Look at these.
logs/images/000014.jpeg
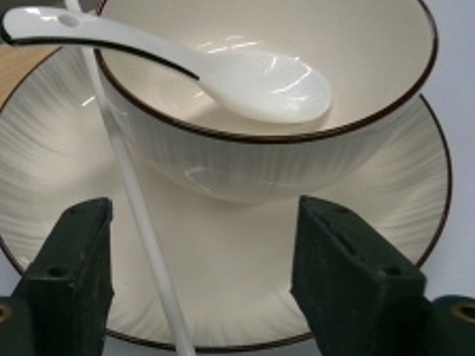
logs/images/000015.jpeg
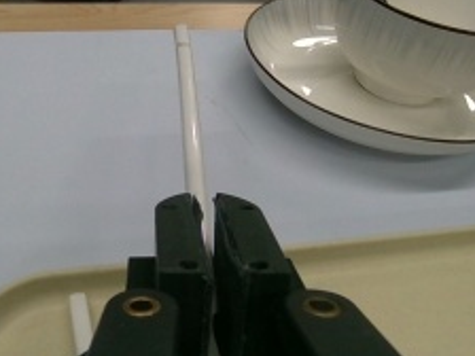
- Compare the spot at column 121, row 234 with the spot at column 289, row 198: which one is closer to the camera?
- The spot at column 121, row 234
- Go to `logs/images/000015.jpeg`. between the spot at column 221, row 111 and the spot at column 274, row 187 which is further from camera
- The spot at column 221, row 111
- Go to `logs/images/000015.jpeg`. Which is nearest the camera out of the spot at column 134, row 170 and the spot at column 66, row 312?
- The spot at column 66, row 312
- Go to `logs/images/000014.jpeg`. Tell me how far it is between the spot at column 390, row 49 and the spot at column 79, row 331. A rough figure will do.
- 15 cm
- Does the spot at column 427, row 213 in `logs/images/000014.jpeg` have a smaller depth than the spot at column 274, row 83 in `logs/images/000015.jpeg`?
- Yes
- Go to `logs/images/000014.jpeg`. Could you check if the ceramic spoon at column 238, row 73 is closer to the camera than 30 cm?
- Yes
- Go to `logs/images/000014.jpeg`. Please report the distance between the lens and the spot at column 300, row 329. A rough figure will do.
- 14 cm
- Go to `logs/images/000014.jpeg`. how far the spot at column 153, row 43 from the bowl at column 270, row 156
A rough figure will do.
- 6 cm
